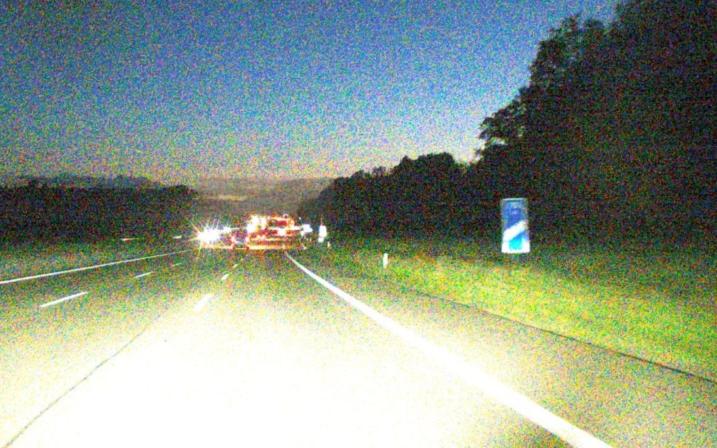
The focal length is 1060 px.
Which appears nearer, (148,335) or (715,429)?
(715,429)

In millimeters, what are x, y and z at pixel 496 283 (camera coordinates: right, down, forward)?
(3498, 1452, 27223)

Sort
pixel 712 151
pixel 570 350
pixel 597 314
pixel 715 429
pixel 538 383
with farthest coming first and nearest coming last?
pixel 712 151 > pixel 597 314 > pixel 570 350 > pixel 538 383 > pixel 715 429

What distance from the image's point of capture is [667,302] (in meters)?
18.4

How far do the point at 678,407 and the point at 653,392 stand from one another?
1085 millimetres

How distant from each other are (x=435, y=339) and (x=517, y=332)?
226 cm

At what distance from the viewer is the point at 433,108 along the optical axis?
31.2 metres

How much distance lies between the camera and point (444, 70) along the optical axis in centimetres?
3096

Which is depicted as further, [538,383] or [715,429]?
[538,383]

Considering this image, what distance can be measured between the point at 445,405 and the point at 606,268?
51.4 ft

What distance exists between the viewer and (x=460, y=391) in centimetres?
1108

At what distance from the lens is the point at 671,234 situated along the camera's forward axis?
87.6 ft

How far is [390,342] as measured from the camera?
16.4 m

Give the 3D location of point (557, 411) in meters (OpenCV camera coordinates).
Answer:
(1.84, 1.66, 9.98)

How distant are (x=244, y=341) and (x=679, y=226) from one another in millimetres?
14666

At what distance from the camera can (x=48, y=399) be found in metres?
9.80

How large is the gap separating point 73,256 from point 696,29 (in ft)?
122

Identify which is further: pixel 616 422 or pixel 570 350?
pixel 570 350

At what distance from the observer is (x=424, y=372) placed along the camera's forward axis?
12.7 metres

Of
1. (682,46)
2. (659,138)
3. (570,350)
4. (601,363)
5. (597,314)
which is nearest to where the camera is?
(601,363)

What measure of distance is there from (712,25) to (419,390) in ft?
190

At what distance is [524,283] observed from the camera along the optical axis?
2437 centimetres

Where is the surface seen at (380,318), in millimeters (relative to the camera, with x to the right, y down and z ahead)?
(430, 1823, 21329)
